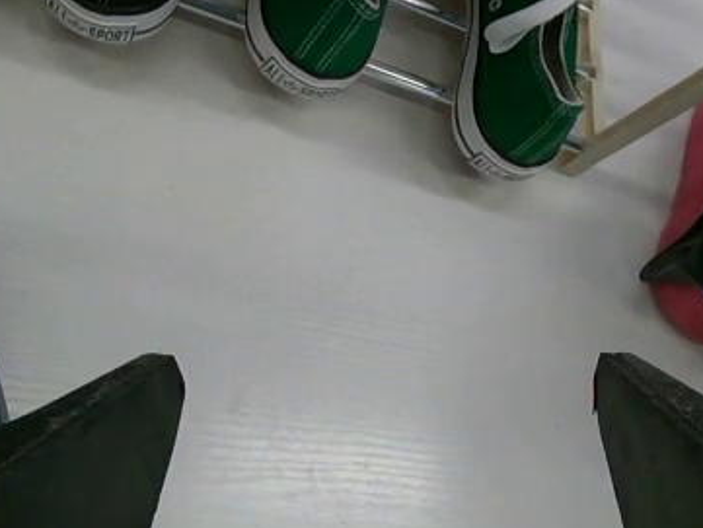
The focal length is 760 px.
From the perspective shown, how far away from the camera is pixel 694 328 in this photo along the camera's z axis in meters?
0.492

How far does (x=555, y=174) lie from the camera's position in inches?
20.15

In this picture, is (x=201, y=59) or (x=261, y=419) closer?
(x=261, y=419)

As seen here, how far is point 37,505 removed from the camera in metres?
0.098

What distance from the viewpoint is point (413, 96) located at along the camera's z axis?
1.566ft

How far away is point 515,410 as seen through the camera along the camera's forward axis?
0.439m

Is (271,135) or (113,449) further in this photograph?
(271,135)

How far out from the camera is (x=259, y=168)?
0.416 metres

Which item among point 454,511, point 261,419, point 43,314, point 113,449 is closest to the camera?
point 113,449

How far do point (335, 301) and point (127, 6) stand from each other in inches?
6.82

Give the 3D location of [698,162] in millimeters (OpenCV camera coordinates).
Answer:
(247, -72, 525)

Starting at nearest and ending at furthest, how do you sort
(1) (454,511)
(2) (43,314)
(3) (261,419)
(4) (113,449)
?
(4) (113,449), (2) (43,314), (3) (261,419), (1) (454,511)

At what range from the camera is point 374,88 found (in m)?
0.466

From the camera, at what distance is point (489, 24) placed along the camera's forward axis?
43.4 centimetres

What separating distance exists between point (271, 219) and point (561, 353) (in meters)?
0.199

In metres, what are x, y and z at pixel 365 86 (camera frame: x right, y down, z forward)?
(0.009, -0.107, 0.464)

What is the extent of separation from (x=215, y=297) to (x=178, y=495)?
96 mm

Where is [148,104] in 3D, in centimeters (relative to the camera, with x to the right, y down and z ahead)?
(-10.2, -8.1, 39.9)

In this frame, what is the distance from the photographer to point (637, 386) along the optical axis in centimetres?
12.1

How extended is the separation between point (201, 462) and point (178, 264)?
0.315 ft

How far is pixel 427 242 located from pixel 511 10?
139mm

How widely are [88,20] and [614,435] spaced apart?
0.976 feet
